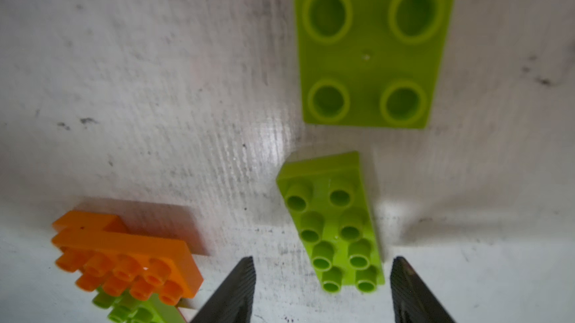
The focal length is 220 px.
gripper opening for the loose lime brick (millimetres) ... 29
